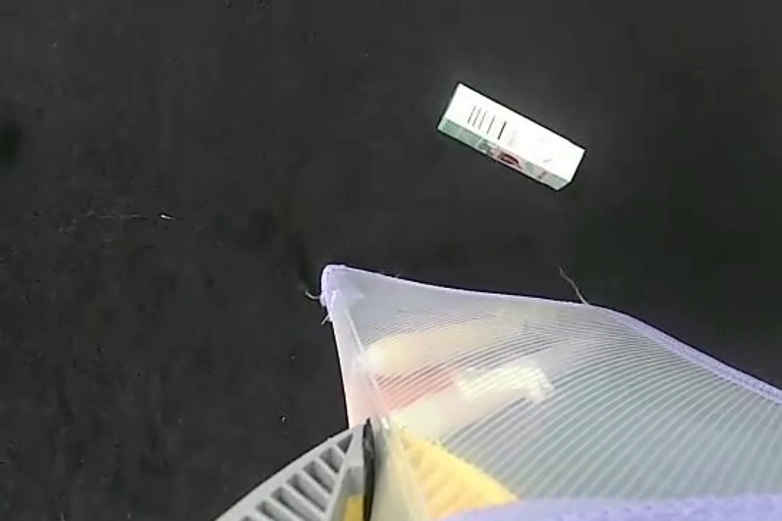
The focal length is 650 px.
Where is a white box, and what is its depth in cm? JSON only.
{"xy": [481, 123], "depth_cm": 28.8}
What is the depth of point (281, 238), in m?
0.277
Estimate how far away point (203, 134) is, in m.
0.271
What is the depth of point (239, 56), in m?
0.272
